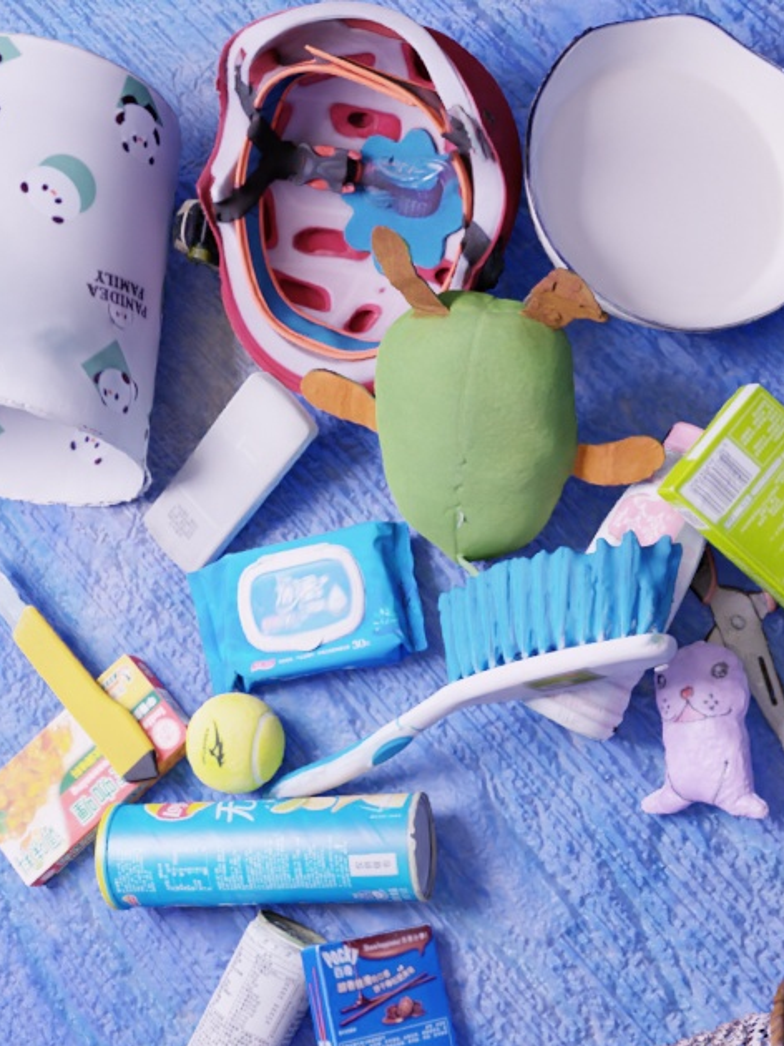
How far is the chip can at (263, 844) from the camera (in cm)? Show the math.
Opposite edges: (94, 854), (434, 846)
Actual span across the view: about 21.9 cm
Span in pixels = sqrt((434 - 94)^2 + (854 - 846)^2) = 340 px
Focal length: about 1520 px
Distance = focal length * actual span / span in pixels = 1520 * 21.9 / 340 = 97.9 cm
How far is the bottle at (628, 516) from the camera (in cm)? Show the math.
Opposite edges: (702, 429), (563, 728)
Actual span across the view: about 20.2 cm
Span in pixels = sqrt((702 - 563)^2 + (728 - 429)^2) = 330 px
Distance = focal length * actual span / span in pixels = 1520 * 20.2 / 330 = 93.0 cm
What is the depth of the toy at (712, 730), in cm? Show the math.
Opposite edges: (704, 642), (704, 803)
Actual span across the view: about 9.8 cm
Span in pixels = 803 - 642 = 161 px
Distance = focal length * actual span / span in pixels = 1520 * 9.8 / 161 = 92.5 cm
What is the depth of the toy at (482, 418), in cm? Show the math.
Opposite edges: (381, 226), (592, 483)
Actual span across the view: about 20.1 cm
Span in pixels = sqrt((592 - 381)^2 + (483 - 226)^2) = 333 px
Distance = focal length * actual span / span in pixels = 1520 * 20.1 / 333 = 91.7 cm
